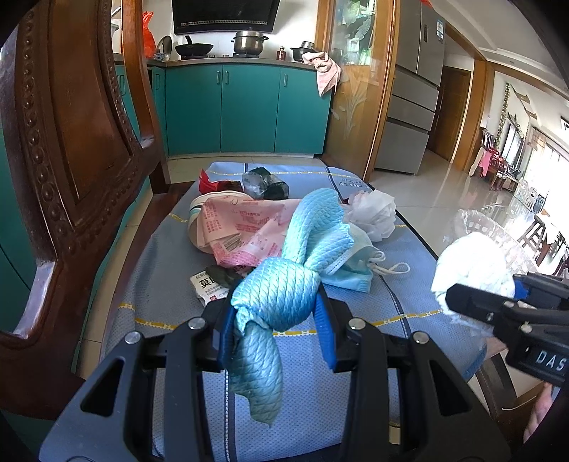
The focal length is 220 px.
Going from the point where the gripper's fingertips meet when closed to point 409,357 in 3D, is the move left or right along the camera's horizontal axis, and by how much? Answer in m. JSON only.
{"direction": "right", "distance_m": 0.049}

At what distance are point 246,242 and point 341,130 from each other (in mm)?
1526

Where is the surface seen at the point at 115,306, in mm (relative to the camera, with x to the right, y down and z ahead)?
(-148, 72, 151)

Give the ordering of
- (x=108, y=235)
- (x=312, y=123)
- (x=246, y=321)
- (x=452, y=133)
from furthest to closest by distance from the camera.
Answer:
(x=452, y=133), (x=312, y=123), (x=108, y=235), (x=246, y=321)

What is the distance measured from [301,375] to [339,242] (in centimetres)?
11.0

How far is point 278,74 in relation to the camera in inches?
50.42

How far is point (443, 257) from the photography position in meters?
0.116

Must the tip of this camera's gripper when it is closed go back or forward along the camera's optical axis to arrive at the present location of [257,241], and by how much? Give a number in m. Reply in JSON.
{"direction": "forward", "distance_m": 0.050}

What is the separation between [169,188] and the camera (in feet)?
1.193

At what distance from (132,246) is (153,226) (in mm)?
47

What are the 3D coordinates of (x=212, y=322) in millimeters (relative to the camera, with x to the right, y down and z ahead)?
(-25, 38, 80)

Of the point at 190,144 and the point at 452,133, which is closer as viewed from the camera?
the point at 190,144

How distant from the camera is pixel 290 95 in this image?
1.404 m

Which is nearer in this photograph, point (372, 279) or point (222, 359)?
point (222, 359)

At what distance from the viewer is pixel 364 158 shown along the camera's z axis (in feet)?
3.976

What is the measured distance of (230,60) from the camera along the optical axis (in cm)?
115.2

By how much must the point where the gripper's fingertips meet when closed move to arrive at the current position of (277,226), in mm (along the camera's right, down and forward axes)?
(2, -37, 59)

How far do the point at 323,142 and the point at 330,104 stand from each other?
33.7 cm

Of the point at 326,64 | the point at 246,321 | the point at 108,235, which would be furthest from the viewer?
the point at 326,64

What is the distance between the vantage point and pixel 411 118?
146.6cm

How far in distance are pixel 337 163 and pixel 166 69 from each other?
57.18 inches

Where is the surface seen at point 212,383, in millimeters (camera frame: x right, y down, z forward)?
(-49, 118, 132)

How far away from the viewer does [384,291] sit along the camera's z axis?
8.19 inches

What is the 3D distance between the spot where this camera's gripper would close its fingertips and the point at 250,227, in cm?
8.3

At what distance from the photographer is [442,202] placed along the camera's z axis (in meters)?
1.523

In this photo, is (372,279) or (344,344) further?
(372,279)

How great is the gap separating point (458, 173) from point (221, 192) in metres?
3.909
